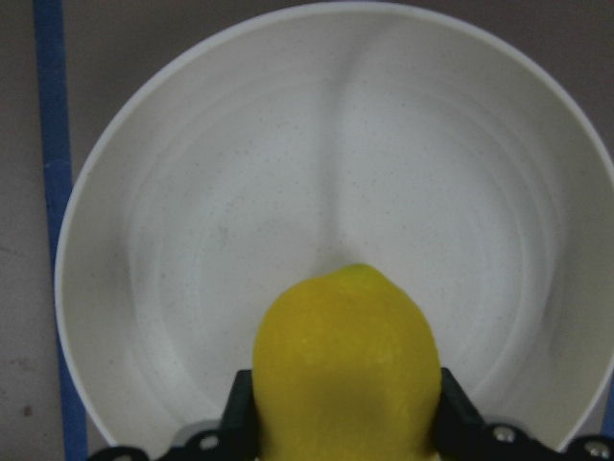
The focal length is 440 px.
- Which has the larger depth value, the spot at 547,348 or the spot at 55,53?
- the spot at 547,348
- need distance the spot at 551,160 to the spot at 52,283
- ~19.3 centimeters
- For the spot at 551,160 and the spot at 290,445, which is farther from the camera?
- the spot at 551,160
